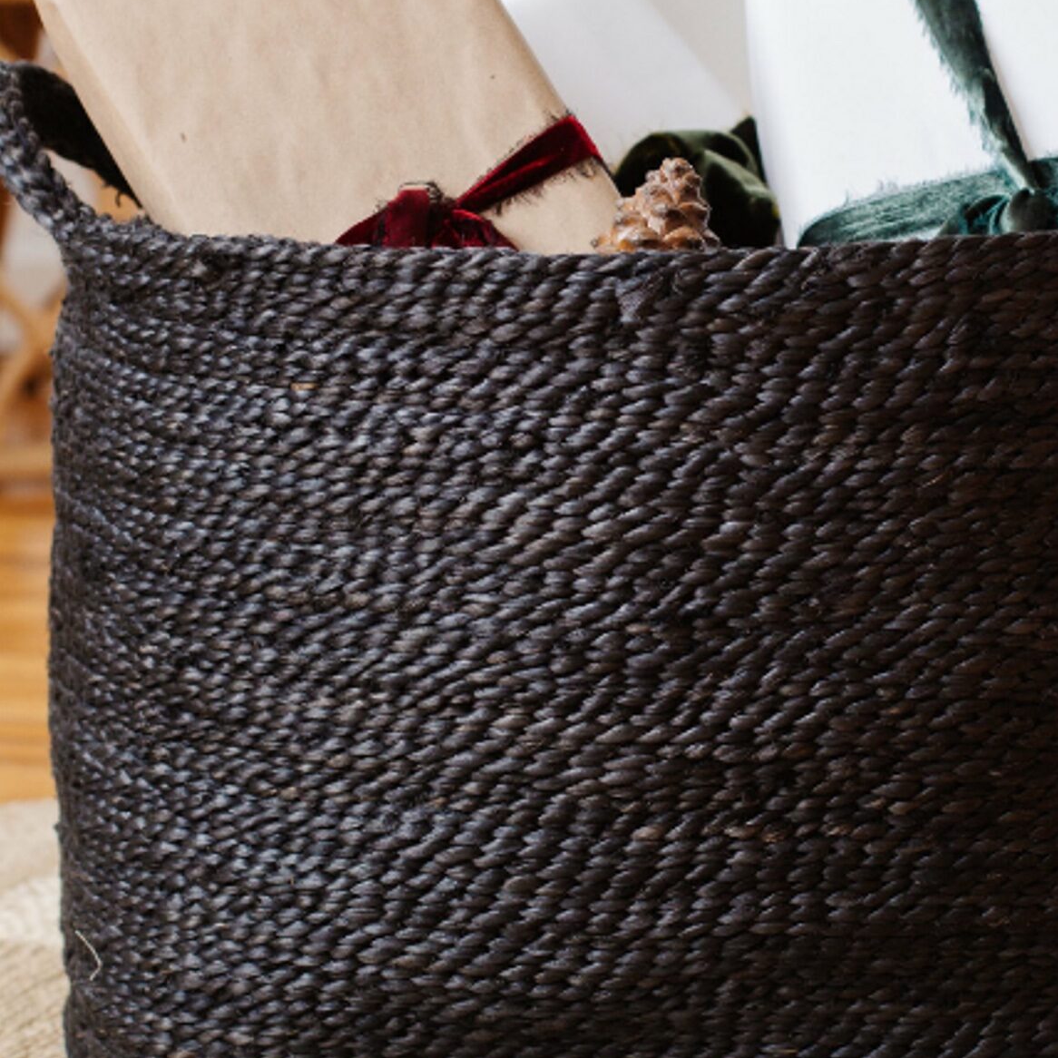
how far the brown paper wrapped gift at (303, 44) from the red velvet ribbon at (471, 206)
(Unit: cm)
approx 7.4 cm
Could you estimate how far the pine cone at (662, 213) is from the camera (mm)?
Estimated at 965 mm.
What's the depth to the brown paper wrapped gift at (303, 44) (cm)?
99.2 cm, roughly.
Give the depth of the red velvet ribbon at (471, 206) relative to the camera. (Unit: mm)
Close to 996 mm.
